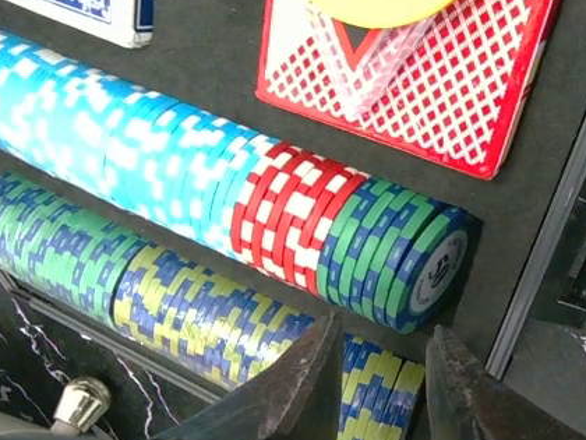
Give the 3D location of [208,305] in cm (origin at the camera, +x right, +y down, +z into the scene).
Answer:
(-2.6, 2.7, 19.5)

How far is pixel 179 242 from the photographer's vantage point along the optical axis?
0.673 feet

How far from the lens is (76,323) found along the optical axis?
25.3cm

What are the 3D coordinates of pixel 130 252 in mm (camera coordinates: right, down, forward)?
(-53, 11, 211)

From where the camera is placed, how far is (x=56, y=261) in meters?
0.219

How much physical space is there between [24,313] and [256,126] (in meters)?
0.253

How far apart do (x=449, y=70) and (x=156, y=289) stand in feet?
0.391

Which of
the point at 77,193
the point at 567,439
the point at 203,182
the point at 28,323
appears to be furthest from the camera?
the point at 28,323

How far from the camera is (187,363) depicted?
0.663ft

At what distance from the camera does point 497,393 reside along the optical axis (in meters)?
0.088

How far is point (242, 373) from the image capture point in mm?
189

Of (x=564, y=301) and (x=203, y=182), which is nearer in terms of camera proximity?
(x=564, y=301)

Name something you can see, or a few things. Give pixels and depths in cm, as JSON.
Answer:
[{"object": "red card deck", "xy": [438, 74], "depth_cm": 13.1}]

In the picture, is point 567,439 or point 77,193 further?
point 77,193

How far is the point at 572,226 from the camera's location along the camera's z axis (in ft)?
0.449

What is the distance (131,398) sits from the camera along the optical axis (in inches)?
13.63

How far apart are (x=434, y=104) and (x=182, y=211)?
0.078 m
